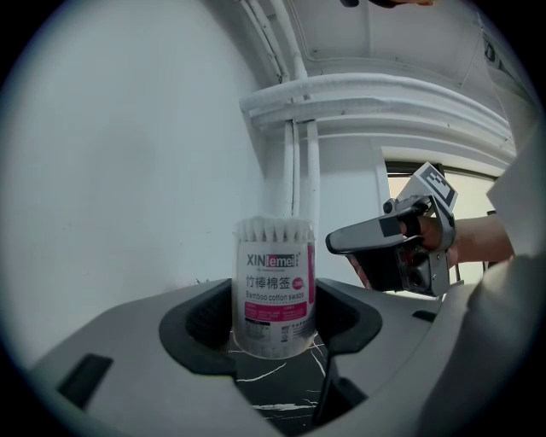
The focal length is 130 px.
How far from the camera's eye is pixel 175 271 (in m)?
0.47

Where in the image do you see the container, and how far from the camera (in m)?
[273,289], 0.062 m

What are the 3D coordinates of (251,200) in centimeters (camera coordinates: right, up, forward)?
(-18.5, 14.6, 109.3)

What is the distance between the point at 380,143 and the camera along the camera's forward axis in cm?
95.4

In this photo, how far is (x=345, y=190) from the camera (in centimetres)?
105.0

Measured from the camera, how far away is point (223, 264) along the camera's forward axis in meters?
0.77

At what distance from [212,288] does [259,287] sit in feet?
0.10

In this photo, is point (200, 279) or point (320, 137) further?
point (320, 137)

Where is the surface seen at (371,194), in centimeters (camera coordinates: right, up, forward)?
(87.3, 20.3, 97.2)

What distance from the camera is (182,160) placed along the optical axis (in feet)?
1.65

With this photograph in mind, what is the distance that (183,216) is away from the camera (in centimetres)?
53.1

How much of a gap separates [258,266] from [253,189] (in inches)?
43.64

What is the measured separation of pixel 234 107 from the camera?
80.1 centimetres

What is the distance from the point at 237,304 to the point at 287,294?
33 mm

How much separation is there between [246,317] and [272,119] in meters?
1.35

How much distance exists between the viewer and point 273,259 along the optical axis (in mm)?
64

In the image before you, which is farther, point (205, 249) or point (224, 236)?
point (224, 236)

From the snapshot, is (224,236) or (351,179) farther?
(351,179)
